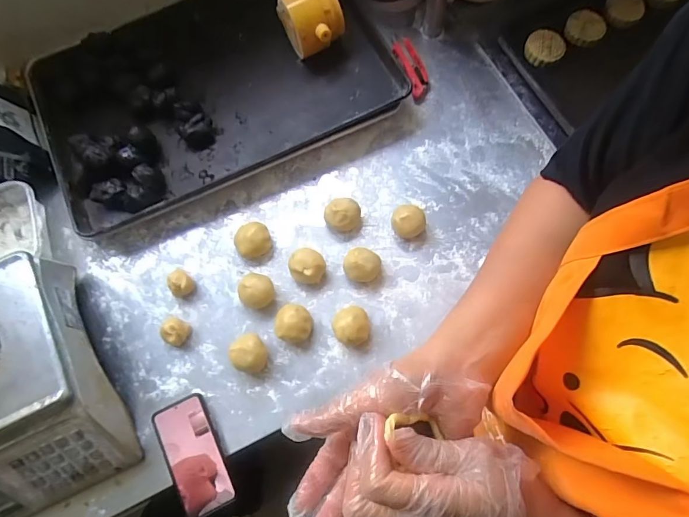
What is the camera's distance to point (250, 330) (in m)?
0.678

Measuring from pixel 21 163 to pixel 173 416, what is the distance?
482mm

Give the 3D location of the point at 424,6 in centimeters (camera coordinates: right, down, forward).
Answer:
(15.7, -48.7, 84.9)

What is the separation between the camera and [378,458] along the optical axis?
0.900 ft

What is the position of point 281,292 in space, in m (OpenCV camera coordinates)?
(-0.101, 0.056, 0.695)

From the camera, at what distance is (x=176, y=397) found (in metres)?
0.650

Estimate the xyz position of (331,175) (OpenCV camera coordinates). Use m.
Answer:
(-0.022, -0.145, 0.764)

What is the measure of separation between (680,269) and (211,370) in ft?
2.003

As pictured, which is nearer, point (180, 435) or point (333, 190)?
point (180, 435)

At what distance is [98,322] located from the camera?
700 mm

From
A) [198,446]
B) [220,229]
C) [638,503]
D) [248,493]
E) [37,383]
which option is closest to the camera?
[638,503]

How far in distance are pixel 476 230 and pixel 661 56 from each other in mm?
469

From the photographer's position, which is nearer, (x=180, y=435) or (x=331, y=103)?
(x=180, y=435)

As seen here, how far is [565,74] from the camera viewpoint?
29.09 inches

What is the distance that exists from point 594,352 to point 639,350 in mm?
25

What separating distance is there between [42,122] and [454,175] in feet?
2.332

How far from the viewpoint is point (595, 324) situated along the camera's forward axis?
0.250 meters

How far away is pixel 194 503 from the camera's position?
0.586 meters

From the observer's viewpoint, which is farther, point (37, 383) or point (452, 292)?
point (452, 292)

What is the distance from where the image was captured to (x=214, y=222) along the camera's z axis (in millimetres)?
744

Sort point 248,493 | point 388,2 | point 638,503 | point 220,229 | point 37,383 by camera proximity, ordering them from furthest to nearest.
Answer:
point 248,493, point 388,2, point 220,229, point 37,383, point 638,503

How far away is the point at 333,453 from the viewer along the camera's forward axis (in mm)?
334

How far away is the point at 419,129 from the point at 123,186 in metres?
0.514
